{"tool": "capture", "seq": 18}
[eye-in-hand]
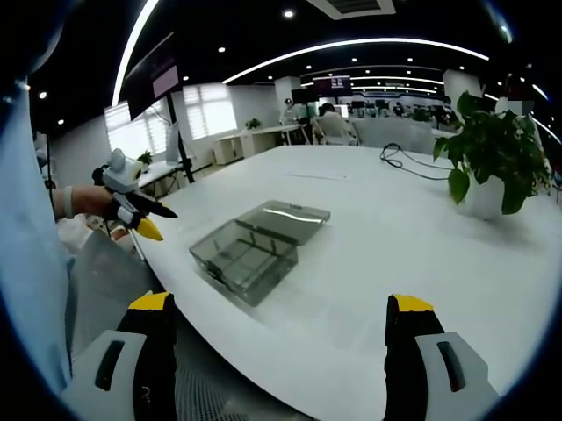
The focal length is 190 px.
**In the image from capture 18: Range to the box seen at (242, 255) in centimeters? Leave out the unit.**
33.6

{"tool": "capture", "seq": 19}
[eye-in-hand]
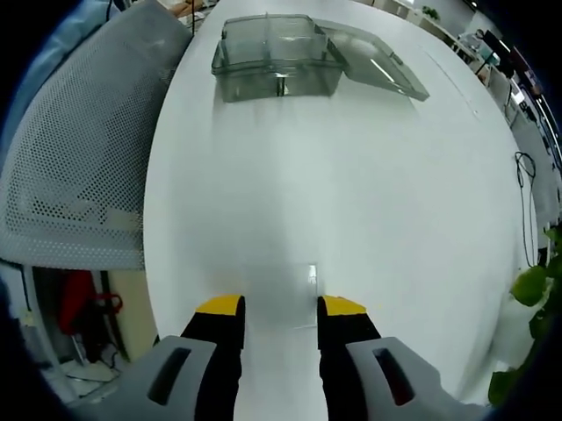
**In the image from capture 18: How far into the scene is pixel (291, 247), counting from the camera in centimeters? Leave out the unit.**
27.0

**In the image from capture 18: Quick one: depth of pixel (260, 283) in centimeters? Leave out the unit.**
22.7

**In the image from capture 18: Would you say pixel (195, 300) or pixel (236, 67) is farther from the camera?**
pixel (236, 67)

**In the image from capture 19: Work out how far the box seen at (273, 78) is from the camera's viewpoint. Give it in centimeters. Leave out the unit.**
12.6

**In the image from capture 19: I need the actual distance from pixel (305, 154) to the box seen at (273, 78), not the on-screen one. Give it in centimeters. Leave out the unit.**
7.2

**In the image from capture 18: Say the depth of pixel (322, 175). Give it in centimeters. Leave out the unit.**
64.8

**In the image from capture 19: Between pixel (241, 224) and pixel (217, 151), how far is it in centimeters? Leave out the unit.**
6.6

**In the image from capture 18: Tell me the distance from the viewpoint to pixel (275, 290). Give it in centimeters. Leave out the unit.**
25.7

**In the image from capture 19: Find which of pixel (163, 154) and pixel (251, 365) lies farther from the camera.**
pixel (163, 154)

